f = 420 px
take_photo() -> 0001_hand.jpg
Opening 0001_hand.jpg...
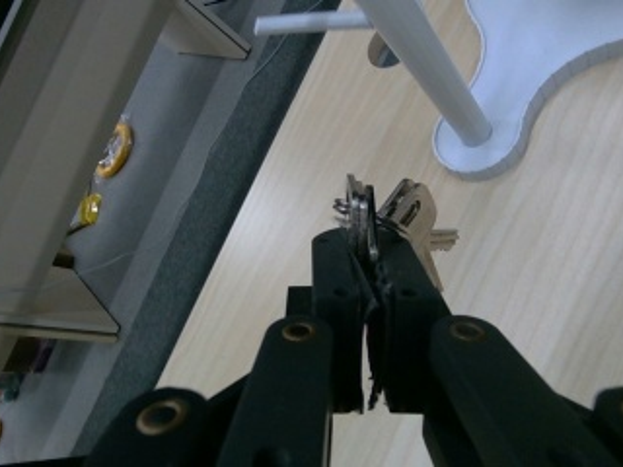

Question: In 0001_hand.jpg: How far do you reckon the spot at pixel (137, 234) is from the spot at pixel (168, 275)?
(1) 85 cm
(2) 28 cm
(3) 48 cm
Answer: (2) 28 cm

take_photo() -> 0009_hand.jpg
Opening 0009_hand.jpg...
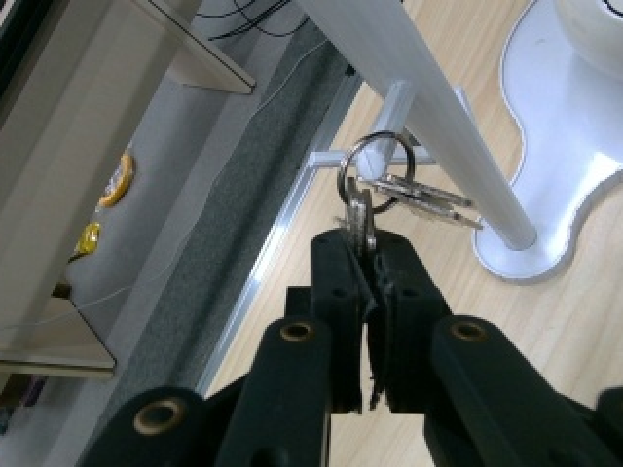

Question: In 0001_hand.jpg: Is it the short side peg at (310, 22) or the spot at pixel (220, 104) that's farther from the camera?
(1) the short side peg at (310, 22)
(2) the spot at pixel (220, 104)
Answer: (2) the spot at pixel (220, 104)

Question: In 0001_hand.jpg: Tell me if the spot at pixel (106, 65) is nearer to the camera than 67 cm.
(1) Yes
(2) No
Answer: (2) No

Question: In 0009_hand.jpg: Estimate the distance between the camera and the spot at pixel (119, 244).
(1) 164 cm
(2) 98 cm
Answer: (1) 164 cm

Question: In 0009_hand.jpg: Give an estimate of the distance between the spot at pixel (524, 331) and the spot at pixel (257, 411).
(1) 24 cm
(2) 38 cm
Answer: (1) 24 cm

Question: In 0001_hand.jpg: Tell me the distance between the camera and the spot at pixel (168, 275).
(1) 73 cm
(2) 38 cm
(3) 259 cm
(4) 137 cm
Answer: (4) 137 cm

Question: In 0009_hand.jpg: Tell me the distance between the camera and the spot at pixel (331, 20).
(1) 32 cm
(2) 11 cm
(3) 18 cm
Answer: (2) 11 cm

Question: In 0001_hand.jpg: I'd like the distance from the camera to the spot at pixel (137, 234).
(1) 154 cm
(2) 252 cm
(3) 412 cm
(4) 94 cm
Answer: (1) 154 cm

